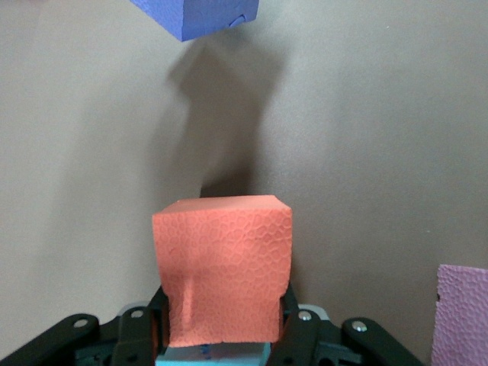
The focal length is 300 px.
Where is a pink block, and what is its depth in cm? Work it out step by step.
Position in the image: (224, 247)
Endpoints: (160, 274), (290, 267)
Span in pixels = sqrt((290 - 160)^2 + (274 - 267)^2) = 130 px
Actual span ≈ 5.6 cm
Distance from the camera = focal length * actual span / span in pixels = 300 * 5.6 / 130 = 12.9 cm
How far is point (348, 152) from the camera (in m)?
0.199
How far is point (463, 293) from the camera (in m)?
0.150
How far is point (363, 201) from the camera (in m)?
0.191
